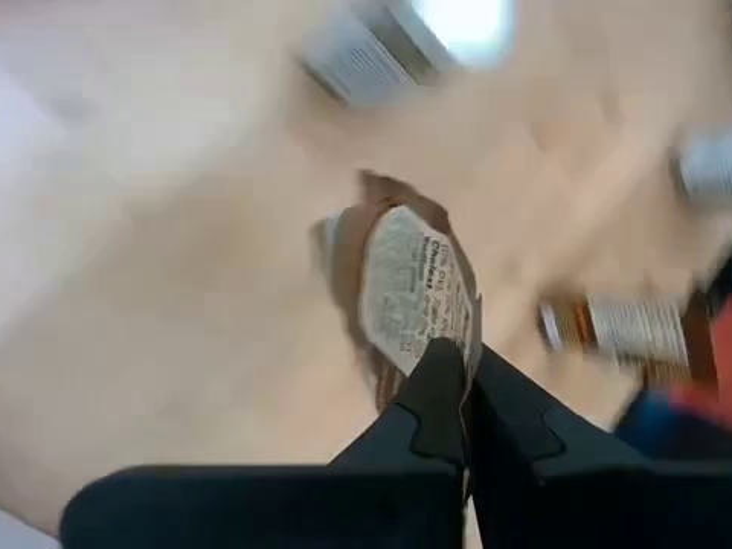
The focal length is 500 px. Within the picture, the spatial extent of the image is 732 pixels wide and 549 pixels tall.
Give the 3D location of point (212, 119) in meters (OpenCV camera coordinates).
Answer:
(-0.074, -0.075, 0.245)

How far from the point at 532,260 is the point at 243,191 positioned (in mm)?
225

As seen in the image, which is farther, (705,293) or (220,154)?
(705,293)

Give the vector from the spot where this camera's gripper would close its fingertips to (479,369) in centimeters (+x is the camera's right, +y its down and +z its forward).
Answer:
(0.2, -0.3, -2.3)

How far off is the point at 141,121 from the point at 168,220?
4.6 centimetres

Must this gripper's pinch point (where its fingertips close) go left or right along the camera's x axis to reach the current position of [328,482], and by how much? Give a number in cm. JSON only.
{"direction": "left", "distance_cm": 2.1}

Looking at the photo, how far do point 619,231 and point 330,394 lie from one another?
29.6 cm

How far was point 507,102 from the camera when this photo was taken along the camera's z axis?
1.100 feet

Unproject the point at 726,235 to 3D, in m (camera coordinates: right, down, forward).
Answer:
(0.404, -0.044, 0.520)

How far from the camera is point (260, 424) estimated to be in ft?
0.928

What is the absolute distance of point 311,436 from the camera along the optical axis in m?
0.301

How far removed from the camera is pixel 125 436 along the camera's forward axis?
0.249 m

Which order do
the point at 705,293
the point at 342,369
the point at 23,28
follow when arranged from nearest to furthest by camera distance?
the point at 23,28
the point at 342,369
the point at 705,293

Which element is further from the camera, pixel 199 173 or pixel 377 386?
pixel 377 386

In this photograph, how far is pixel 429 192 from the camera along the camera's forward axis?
1.033 feet

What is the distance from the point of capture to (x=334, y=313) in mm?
295

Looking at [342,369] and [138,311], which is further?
[342,369]

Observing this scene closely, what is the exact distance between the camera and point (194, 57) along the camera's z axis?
9.32 inches

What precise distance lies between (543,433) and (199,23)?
0.795 feet

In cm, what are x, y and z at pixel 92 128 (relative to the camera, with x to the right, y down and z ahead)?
(-11.8, -6.3, 22.2)

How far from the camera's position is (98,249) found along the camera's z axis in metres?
0.230

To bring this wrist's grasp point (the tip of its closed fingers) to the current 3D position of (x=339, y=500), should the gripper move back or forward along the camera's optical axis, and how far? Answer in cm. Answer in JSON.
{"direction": "back", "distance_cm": 7.3}

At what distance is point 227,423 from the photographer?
0.897 feet

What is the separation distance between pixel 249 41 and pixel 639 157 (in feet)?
1.131

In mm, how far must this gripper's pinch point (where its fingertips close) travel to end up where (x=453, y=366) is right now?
21

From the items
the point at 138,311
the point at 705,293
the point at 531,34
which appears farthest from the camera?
the point at 705,293

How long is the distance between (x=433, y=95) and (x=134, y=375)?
0.754 ft
